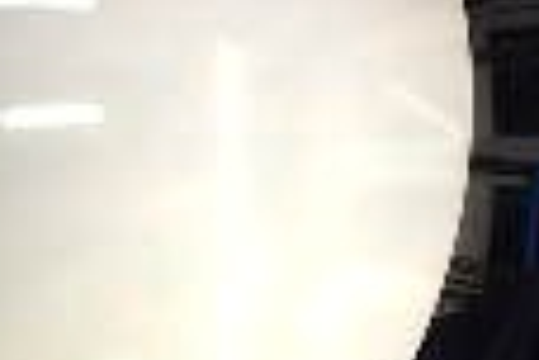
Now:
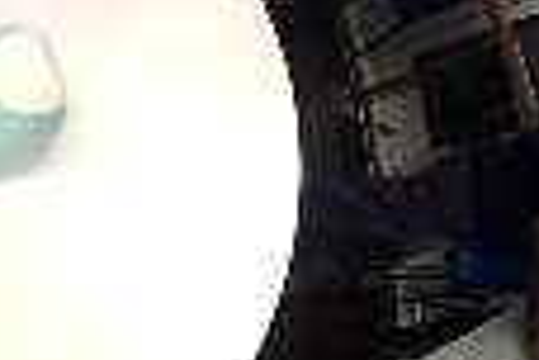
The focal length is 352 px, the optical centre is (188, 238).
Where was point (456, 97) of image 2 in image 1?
[532, 84]
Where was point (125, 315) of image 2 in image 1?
[254, 357]
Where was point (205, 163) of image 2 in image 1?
[405, 71]
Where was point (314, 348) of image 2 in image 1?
hidden
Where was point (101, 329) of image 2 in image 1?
out of view
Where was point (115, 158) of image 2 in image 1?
[282, 3]
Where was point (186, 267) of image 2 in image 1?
[363, 260]
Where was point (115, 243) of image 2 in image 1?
[263, 198]
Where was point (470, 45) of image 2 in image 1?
out of view
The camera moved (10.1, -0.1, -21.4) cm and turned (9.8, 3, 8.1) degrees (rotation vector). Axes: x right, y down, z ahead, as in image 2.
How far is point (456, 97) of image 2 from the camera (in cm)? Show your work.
Match in image 1: (532, 84)
Lens distortion: too large to triangulate
Estimated depth: about 220.5 cm
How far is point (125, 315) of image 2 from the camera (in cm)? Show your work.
Match in image 1: (254, 357)
Lens distortion: small
With the camera's turn undone = (254, 357) rotated by (-9.8, -3, -8.1) degrees = (261, 417)
Disparity in x = 261 - 125 = 136 px
Pixels from centre = 261 - 188 = 73 px
Depth = (focal length * move right - pixels from centre * move ahead) / disparity = (352 * 10.1 - 73 * (-21.4)) / 136 = (3555.2 - (-1562.2)) / 136 = 5117.4 / 136 = 37.6 cm
